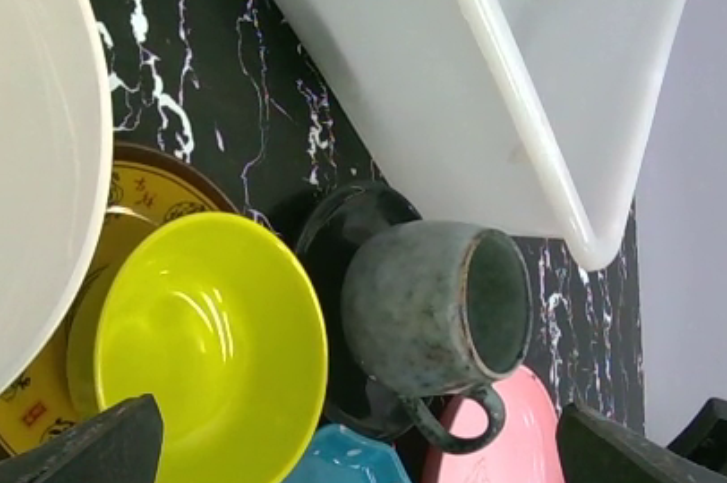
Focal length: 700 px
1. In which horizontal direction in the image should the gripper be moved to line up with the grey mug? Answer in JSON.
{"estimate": "right"}
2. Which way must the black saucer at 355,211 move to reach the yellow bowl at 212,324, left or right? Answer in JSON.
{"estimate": "left"}
